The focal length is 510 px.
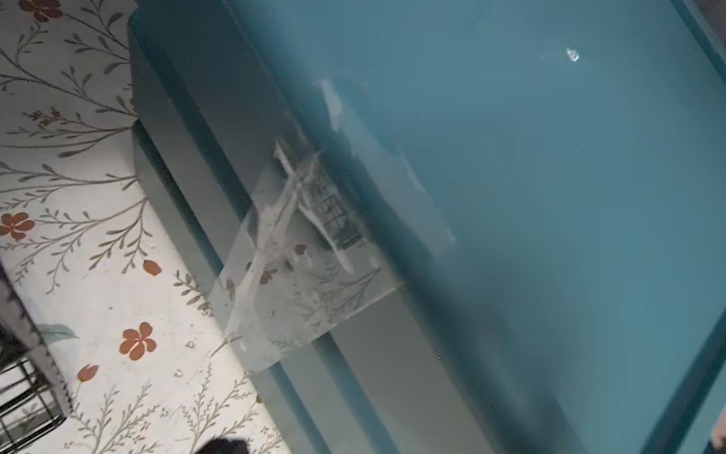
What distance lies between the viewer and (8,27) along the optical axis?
1.073 ft

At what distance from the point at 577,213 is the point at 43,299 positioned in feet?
0.875

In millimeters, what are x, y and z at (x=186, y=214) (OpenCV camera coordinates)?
(-77, -7, 256)

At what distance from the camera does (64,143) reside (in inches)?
12.48

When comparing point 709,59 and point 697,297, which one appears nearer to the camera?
point 697,297

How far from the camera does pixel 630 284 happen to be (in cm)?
13.1

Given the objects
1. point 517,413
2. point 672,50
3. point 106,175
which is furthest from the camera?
point 106,175

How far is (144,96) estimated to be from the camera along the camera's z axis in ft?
0.725

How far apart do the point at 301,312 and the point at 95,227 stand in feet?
0.591

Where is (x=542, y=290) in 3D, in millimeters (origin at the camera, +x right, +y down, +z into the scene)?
(45, 15, 121)

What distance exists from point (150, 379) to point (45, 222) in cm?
9.3

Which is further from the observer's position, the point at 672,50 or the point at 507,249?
the point at 672,50

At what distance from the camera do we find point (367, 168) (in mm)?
119

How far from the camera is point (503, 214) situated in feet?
0.409

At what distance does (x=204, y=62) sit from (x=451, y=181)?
0.081 m

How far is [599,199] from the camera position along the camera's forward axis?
0.137 metres

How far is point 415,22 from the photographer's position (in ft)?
0.444

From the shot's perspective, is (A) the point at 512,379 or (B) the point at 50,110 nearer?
(A) the point at 512,379

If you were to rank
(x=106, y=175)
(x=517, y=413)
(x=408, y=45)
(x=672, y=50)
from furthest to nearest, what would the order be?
(x=106, y=175) > (x=672, y=50) > (x=408, y=45) > (x=517, y=413)

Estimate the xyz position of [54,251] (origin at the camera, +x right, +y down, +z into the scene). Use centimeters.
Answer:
(-15.1, 0.9, 30.1)

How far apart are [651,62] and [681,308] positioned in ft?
0.285

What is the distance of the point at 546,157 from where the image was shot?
135mm

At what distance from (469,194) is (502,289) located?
0.076ft
